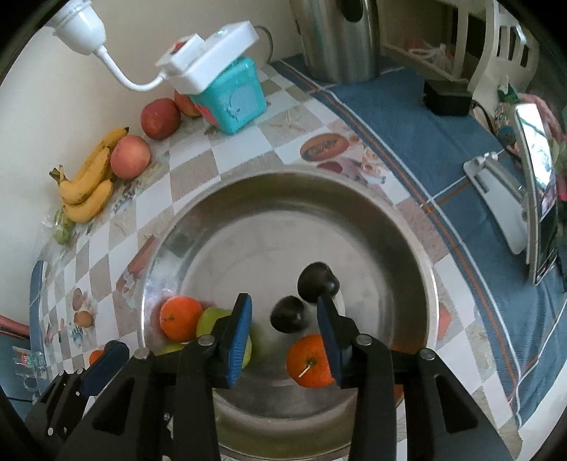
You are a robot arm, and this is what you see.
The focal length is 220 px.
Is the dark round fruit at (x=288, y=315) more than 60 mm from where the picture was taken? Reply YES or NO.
YES
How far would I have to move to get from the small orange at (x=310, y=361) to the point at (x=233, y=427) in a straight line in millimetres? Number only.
91
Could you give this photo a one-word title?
Fruit
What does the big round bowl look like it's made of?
Shiny metal
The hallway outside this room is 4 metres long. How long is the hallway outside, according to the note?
The hallway is 4 metres long.
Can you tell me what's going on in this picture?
Black gripper fingers reach over a large metal bowl holding a few round fruits, on a table with a checked cloth and some bananas nearby.
